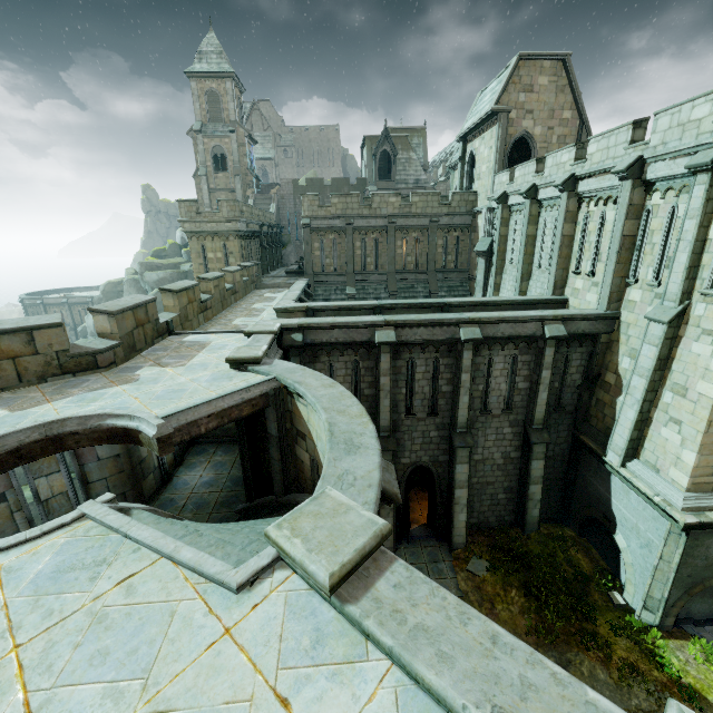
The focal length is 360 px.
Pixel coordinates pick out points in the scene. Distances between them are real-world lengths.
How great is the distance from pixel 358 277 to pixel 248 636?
2671 centimetres

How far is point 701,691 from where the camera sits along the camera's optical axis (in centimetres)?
1059

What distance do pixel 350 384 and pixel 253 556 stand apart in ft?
34.3

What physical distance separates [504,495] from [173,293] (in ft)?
53.5

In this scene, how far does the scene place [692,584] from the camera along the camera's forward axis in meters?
11.7

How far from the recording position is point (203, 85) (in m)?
42.3

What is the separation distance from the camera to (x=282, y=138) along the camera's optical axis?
241 feet

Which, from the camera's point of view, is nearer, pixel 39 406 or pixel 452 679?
pixel 452 679

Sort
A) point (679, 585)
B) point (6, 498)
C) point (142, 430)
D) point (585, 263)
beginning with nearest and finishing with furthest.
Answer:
point (142, 430), point (6, 498), point (679, 585), point (585, 263)

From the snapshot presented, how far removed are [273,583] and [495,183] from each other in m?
26.3

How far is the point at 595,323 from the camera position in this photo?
1388cm

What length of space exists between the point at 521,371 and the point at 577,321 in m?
2.78

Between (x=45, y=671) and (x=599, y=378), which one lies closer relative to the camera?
(x=45, y=671)

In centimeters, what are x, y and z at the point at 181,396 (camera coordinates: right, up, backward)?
(-381, -86, -774)

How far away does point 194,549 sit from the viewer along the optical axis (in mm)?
3783

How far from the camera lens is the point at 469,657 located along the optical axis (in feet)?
8.91

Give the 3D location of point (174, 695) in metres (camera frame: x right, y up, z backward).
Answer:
(-1.36, -2.53, -2.66)

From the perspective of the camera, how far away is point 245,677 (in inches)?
109

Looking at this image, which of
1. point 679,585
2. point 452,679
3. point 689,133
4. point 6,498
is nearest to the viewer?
point 452,679

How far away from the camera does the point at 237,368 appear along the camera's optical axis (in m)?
9.17

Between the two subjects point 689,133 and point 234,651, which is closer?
point 234,651

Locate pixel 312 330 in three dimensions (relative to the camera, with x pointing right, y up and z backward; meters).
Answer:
(-1.65, 0.98, -13.34)

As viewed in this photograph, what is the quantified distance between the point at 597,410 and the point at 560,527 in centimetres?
581
